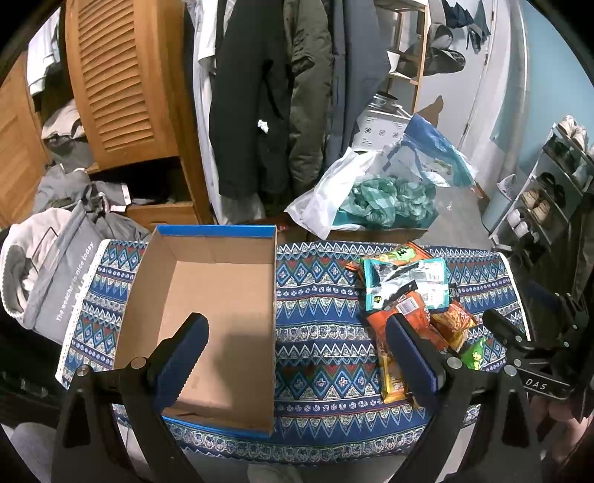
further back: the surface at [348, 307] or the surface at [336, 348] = the surface at [348, 307]
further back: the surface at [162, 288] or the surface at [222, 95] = the surface at [222, 95]
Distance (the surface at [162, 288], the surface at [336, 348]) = 33.2 cm
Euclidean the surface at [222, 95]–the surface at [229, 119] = 6.6 cm
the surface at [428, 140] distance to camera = 42.5 cm
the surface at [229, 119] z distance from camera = 47.3 cm
